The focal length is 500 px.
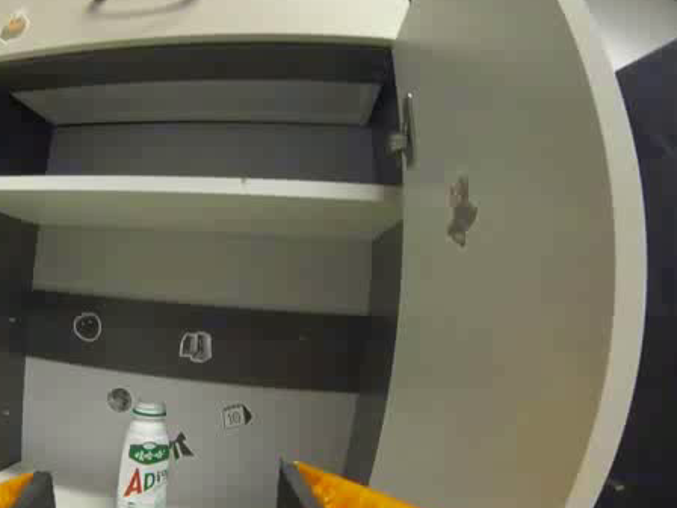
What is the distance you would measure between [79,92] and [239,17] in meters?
0.25

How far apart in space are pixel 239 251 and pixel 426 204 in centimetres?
35.5

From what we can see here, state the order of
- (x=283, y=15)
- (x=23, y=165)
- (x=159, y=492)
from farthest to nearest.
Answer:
(x=23, y=165), (x=159, y=492), (x=283, y=15)

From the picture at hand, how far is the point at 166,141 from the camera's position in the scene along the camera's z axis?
64.5 centimetres

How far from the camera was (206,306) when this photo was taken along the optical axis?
0.62 m

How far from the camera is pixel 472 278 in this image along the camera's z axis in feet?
0.81

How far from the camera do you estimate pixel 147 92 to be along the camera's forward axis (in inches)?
20.38

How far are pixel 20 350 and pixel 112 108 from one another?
419 mm

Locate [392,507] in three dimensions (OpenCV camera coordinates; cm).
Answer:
(2.1, 7.5, 11.4)

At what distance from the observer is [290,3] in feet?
1.33

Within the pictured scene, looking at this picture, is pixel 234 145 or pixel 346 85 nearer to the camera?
pixel 346 85

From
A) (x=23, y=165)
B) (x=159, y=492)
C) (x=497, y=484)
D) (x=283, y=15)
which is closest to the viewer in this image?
(x=497, y=484)

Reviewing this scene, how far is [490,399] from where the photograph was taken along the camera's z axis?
0.20 metres

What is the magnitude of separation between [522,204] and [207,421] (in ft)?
1.82

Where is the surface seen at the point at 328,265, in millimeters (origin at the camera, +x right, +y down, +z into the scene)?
(-12, 17, 642)

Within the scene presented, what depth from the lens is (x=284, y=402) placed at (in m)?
0.62

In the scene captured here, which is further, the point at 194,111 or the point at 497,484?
the point at 194,111

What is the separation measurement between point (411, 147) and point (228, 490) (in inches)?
22.07

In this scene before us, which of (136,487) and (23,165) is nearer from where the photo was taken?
(136,487)

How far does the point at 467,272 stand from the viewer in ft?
0.84

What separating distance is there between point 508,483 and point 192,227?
52.2 centimetres

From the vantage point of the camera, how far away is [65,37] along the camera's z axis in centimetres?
37.9

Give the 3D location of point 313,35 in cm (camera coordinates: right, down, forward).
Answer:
(-0.7, -22.4, 40.4)
